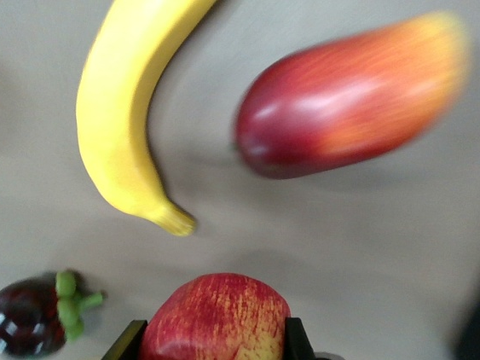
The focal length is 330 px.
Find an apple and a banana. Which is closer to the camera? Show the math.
Apple: pixel (212, 345), depth: about 12.4 cm
Banana: pixel (142, 31), depth: about 16.7 cm
Depths: 12.4 < 16.7
Closer to the camera: apple
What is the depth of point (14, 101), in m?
0.225
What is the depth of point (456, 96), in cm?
19.2
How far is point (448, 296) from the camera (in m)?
0.234
